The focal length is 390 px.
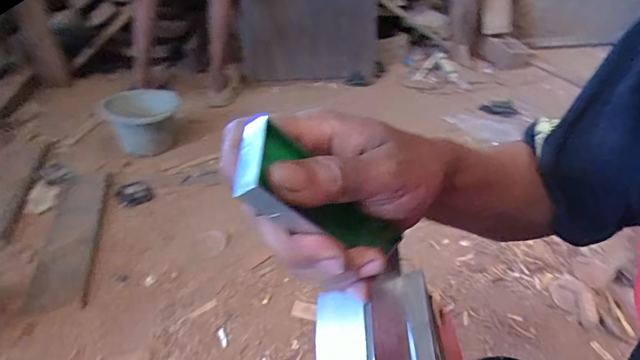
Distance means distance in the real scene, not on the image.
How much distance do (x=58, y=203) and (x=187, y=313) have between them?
625 mm

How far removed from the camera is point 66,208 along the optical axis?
3.662 feet

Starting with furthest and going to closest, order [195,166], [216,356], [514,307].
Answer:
[195,166], [514,307], [216,356]

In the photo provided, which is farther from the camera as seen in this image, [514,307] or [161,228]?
[161,228]

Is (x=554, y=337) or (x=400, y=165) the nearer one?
(x=400, y=165)

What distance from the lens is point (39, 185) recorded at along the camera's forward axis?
1.241 m

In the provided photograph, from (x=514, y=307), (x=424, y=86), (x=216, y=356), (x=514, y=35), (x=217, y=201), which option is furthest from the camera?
(x=514, y=35)

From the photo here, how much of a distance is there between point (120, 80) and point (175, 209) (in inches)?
53.49

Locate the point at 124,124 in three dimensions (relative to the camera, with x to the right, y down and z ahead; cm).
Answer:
(-72.0, -20.3, 142.9)

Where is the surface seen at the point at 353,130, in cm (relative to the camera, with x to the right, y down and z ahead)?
(1.6, -2.4, 18.8)

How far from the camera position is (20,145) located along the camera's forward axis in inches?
54.88

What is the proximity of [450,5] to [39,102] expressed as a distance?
7.202ft

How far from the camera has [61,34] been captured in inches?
72.18

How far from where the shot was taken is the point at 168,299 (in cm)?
84.0

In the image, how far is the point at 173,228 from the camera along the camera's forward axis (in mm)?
1043

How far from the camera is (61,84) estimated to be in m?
2.060

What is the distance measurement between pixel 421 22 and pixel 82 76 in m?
1.839

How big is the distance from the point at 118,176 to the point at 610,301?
1362mm

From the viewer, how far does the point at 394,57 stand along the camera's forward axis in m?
2.249

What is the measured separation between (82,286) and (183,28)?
135.0 centimetres

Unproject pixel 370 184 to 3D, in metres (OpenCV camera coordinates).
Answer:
(0.023, 0.002, 0.173)

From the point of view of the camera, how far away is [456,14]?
214.7 cm

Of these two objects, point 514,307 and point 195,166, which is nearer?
point 514,307
